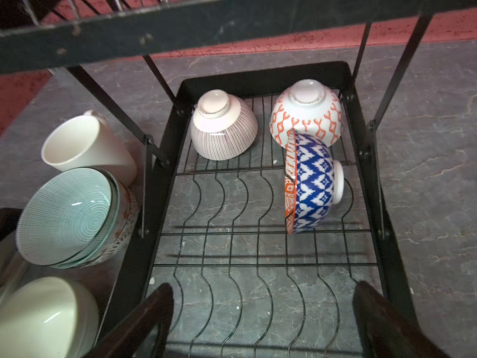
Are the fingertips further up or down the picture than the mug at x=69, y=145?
Down.

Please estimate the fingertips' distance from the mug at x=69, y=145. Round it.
38 centimeters.

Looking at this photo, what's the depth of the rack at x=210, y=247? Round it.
29 centimeters.

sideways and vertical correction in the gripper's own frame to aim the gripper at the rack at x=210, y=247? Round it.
Left by 7 centimeters / down by 13 centimeters.

